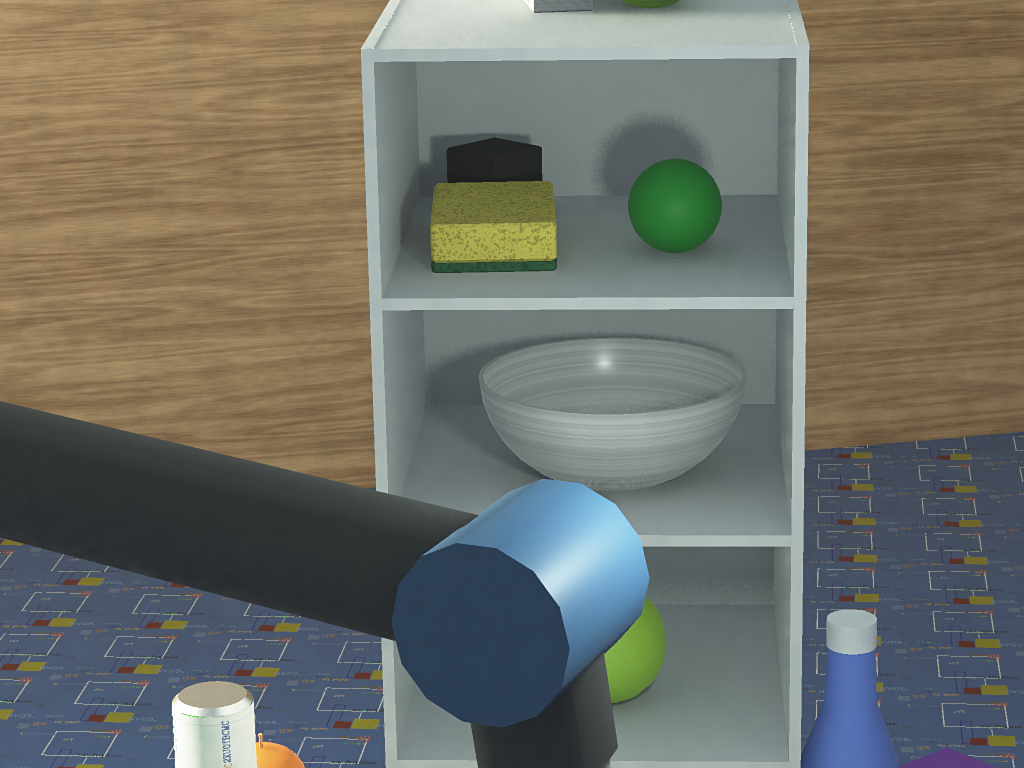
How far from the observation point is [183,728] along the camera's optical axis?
1823mm

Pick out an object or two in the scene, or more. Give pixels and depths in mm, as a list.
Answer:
- sponge (493, 227): 1653 mm
- bowl (613, 388): 1810 mm

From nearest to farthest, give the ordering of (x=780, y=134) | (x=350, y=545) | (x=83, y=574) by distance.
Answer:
(x=350, y=545) → (x=780, y=134) → (x=83, y=574)

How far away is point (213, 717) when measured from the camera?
1.814 m

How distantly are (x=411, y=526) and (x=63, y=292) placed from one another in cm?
379.7

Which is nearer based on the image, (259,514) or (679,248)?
(259,514)

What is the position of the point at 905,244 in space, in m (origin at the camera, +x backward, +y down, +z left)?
(-5.189, -0.258, -0.728)

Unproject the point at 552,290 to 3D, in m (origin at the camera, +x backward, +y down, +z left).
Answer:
(-1.619, -0.054, -0.023)

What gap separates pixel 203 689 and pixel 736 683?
351 mm

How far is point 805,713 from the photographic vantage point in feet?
13.435

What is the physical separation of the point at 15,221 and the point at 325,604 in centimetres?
375.4

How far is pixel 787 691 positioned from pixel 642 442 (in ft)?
0.586

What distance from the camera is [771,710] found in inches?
69.01

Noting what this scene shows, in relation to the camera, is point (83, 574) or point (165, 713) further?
point (83, 574)

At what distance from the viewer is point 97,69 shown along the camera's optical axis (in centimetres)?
478.8

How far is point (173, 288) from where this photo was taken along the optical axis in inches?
193.84

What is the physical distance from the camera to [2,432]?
124.5 cm

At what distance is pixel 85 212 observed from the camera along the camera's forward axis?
485.3 centimetres
